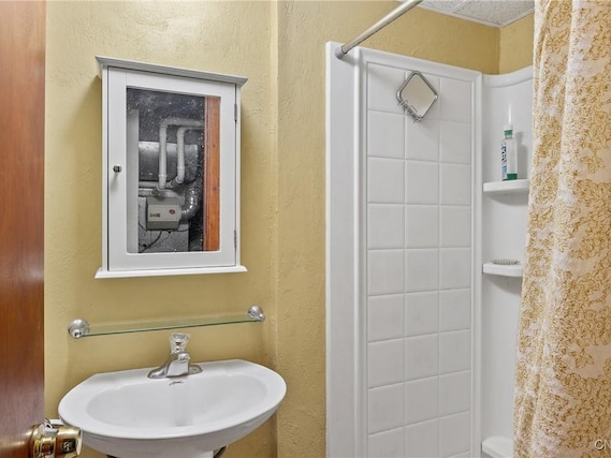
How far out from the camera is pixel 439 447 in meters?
1.70

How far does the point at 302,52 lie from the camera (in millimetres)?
1454

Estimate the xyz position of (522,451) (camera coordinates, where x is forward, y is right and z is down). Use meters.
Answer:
(0.83, 0.42, 0.43)

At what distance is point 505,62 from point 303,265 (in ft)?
4.21

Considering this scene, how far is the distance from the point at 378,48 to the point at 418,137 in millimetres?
366

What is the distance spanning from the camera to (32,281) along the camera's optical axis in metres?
0.55

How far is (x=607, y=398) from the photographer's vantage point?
0.73 metres

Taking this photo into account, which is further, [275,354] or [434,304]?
[434,304]

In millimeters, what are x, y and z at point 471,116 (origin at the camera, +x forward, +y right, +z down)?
(1767, 691, -469)

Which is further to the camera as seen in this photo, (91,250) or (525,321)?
(91,250)

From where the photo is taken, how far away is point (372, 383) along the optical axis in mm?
1552

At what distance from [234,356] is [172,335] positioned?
249 mm

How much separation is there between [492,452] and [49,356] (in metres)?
1.69

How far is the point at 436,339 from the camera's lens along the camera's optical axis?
1.69 meters

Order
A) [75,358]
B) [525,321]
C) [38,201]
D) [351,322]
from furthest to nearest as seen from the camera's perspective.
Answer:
[351,322], [75,358], [525,321], [38,201]

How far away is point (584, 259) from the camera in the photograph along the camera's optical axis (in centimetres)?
71

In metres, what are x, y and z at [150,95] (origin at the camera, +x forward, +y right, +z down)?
(1.27, -0.47, -0.40)

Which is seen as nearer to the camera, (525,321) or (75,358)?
(525,321)

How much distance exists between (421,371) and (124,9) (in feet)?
5.41

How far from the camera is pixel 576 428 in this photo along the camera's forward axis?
72 cm

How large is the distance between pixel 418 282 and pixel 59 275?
4.09 feet

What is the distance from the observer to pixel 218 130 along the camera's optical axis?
133cm

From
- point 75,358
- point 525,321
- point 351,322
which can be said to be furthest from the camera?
point 351,322
